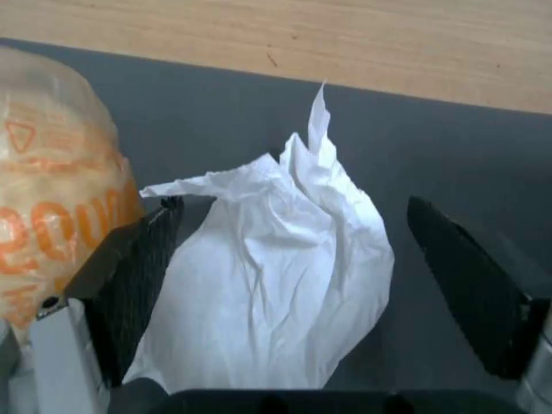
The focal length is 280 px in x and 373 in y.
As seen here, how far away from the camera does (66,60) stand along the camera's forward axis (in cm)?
18.4

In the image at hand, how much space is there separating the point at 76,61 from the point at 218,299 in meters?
0.164

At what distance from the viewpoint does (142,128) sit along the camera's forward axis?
16.5cm

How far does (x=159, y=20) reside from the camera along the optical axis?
222 mm

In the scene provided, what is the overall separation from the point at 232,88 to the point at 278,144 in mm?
49

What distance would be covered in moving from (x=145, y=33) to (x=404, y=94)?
0.660ft

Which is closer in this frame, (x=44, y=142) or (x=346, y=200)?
(x=44, y=142)

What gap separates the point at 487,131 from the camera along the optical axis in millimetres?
205

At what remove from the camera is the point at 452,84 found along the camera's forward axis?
23.1 centimetres

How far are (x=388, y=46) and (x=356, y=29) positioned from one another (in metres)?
0.031

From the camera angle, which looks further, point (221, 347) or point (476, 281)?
point (221, 347)

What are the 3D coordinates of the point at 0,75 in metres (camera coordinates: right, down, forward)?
(-0.083, -0.029, 0.083)

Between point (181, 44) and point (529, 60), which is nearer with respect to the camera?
point (181, 44)

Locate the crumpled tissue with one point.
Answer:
(270,276)

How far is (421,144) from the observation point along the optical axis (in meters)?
0.190

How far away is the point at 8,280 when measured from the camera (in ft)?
0.270

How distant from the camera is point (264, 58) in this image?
0.215 meters

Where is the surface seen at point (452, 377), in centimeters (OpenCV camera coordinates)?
(7.6, 5.7, 12.1)
